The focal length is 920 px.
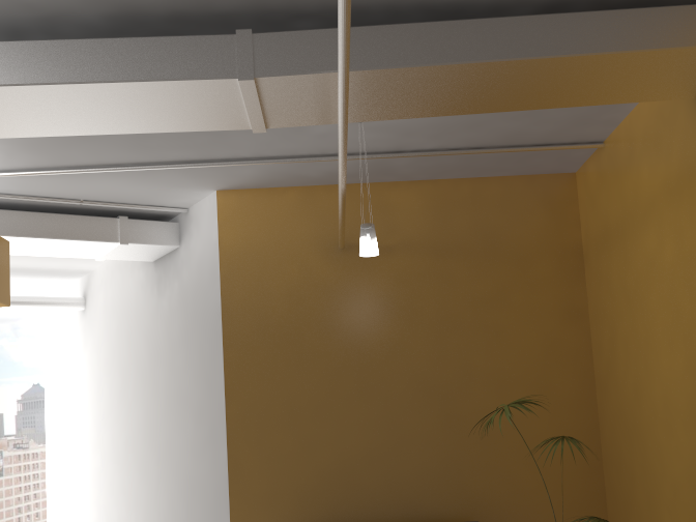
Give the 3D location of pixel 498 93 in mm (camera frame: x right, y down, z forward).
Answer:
(1067, -1179, 6539)

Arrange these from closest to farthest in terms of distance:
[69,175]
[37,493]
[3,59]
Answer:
[3,59], [69,175], [37,493]

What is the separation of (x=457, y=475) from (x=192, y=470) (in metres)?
3.11

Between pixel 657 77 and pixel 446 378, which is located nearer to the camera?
pixel 657 77

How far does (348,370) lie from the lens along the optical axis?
9929 millimetres

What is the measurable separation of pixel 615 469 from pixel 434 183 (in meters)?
3.66

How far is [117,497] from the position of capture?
1298 cm

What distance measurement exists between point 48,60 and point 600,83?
3705mm

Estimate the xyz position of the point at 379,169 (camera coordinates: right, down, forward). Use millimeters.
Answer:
(338, -970, 9829)

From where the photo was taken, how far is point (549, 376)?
9.94 meters

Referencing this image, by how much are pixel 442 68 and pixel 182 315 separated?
5.96 meters

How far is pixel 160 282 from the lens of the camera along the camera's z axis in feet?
38.6

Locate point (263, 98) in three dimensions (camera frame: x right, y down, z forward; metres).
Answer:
(-0.57, -1.09, 6.29)

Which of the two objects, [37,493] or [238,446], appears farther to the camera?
[37,493]

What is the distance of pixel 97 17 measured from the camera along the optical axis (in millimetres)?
6071

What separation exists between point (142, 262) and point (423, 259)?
4.21 m

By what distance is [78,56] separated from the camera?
233 inches

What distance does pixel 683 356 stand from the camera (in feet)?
24.2

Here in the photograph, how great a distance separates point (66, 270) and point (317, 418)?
245 inches

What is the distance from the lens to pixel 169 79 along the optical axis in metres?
5.91

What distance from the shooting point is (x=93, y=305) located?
14.3 meters

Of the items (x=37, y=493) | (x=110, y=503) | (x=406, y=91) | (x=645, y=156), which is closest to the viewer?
(x=406, y=91)

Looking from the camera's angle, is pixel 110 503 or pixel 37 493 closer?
pixel 110 503
